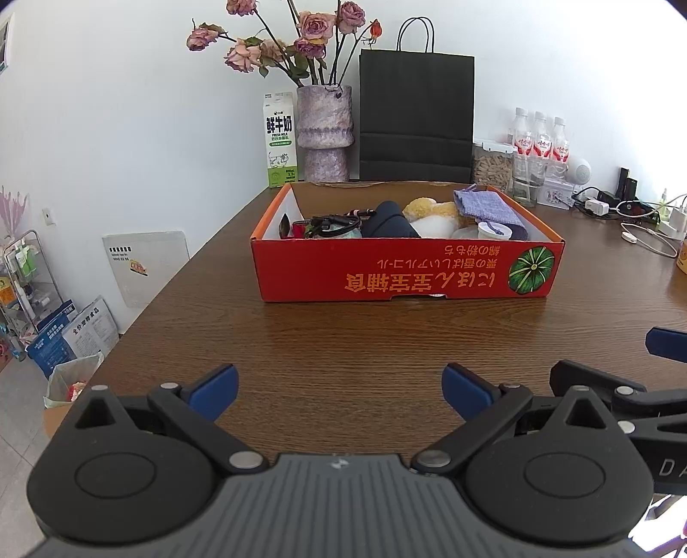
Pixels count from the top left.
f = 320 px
Question: The table near (344,343) to pixel (256,388), how far?
Answer: 8.5 cm

Question: Report the depth value at the white wall near (128,128).
Answer: 76.9 cm

Question: When you look at this picture and think about how far things are from the camera, which would you say is nearer, the table near (344,343) or pixel (256,388)?
Answer: Pixel (256,388)

Question: Distance of pixel (465,408) from the lens?
Answer: 11.0 cm

Question: Can you tell if pixel (383,249) is more than 57 cm away from the camera? Return a boolean.
Answer: False

Question: Depth of pixel (138,304) from the viewer?
Answer: 114.9 cm

Question: I need to know which of pixel (265,316) and pixel (135,388) is farther from the camera.
Answer: Pixel (265,316)

Question: From where this photo was taken, how far away is pixel (575,271)?
Answer: 37.2 cm

